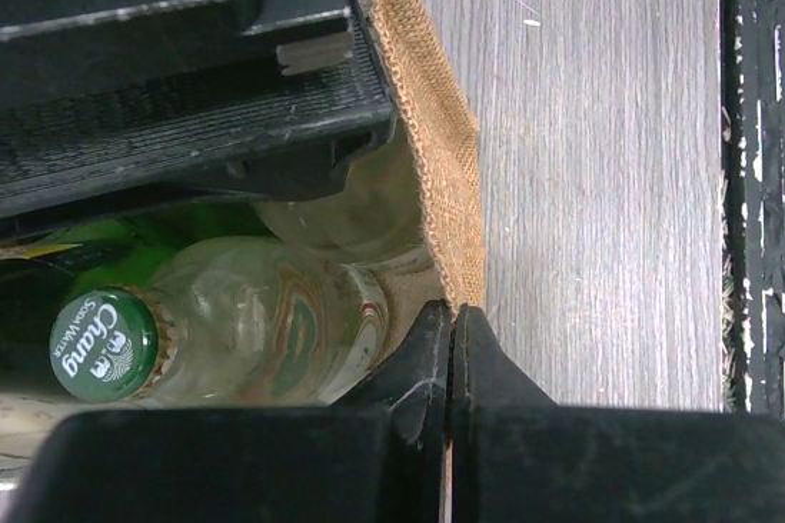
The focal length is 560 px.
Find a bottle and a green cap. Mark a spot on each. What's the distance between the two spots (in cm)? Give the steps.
Bottle: at (246, 320), depth ≈ 16.4 cm
Green cap: at (103, 335), depth ≈ 12.6 cm
Difference across the image ≈ 1.9 cm
Depth difference = 16.4 - 12.6 = 3.8 cm
Distance = sqrt(difference across the image^2 + depth difference^2) = sqrt(1.9^2 + 3.8^2) = 4.2 cm
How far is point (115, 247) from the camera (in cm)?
20.7
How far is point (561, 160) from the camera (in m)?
0.289
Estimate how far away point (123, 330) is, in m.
0.126
